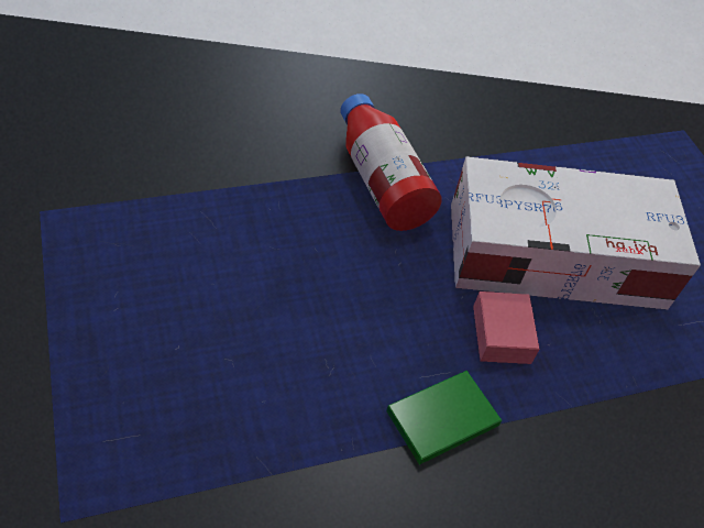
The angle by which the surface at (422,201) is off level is 90 deg.
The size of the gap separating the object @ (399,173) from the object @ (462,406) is 14.6 cm.
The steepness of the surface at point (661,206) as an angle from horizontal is 0 deg.
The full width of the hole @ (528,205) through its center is 4.6 cm.
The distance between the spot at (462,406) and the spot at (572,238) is 16.0 cm.
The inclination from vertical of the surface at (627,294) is 0 deg.
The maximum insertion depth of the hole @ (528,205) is 0.4 cm.
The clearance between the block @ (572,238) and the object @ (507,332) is 1.6 cm.
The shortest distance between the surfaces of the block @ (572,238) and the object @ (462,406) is 8.3 cm.
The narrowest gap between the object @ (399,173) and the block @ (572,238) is 1.5 cm.
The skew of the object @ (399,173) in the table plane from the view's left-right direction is 69 deg.
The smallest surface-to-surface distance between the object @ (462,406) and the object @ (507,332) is 1.9 cm.
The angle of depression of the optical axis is 51 deg.
